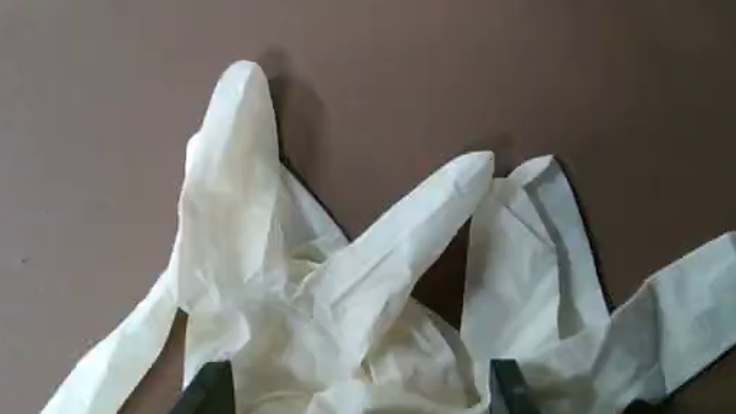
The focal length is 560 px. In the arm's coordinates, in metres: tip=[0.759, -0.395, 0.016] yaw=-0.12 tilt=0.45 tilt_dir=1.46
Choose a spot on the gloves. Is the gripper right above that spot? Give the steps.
Gloves: pixel (365, 336)
Where the gripper would land: (365, 375)
Offset right in the picture ≈ 0.001 m
Offset up in the picture ≈ 0.009 m
Picture right, in the arm's axes = (cos(yaw), sin(yaw)) = (cos(-0.12), sin(-0.12)) = (0.993, -0.120)
Picture up, in the arm's axes = (-sin(yaw), cos(yaw)) = (0.120, 0.993)
Move = offset right × picture right + offset up × picture up = 0.001 × (0.993, -0.120) + 0.009 × (0.120, 0.993) = (0.002, 0.009) m
Goal = tip + move = (0.759, -0.395) + (0.002, 0.009) = (0.761, -0.386) m
Length of the move = √(0.002² + 0.009²) = 0.009 m
Lined up (within 0.02 m)? 0.009 < 0.02, so yes
